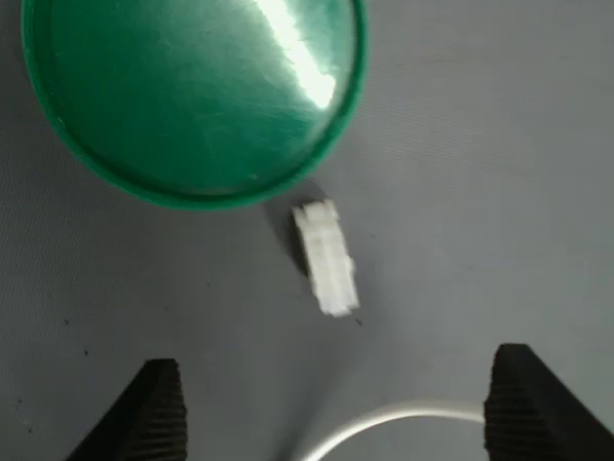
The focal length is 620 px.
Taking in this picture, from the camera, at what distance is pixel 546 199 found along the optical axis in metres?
0.191

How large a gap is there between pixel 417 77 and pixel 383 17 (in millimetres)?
19

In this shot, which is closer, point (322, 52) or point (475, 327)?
point (322, 52)

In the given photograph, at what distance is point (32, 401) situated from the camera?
19.5cm

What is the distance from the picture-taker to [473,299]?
19.9cm

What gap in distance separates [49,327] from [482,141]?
0.139m

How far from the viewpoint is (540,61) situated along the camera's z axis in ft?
0.584

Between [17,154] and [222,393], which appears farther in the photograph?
[222,393]

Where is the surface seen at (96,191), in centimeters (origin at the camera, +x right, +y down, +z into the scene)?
(-6.0, -1.1, 17.7)

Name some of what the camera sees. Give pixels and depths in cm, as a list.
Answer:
- white terminal [324, 257]: 17.1 cm
- green lid [192, 83]: 16.8 cm

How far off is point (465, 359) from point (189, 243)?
0.097 metres

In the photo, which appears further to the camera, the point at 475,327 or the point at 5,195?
the point at 475,327

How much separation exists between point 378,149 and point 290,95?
0.030m

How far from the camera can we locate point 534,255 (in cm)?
19.6

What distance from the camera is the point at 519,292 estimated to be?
20.0cm

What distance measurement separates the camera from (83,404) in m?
0.197

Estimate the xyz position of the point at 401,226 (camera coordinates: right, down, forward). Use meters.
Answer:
(0.029, -0.001, 0.189)

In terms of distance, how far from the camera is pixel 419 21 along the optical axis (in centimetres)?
17.2
